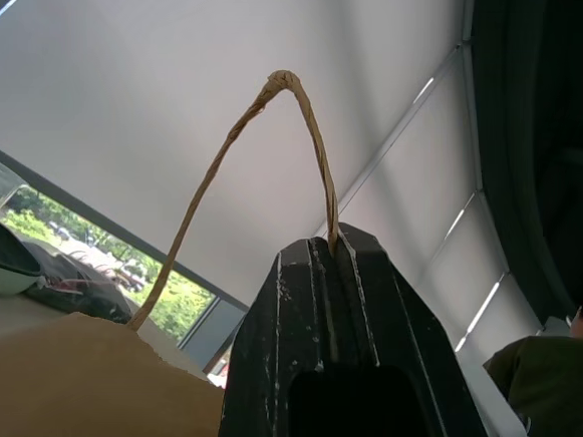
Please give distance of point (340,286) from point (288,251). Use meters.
Approx. 0.017m
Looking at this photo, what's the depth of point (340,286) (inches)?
Approx. 2.9in
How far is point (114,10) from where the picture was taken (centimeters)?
Approx. 77.7cm
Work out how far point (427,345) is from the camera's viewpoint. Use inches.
Approx. 2.4in
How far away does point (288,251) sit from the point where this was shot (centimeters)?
Approx. 8.5cm
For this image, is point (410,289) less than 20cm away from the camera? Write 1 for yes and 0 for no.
1
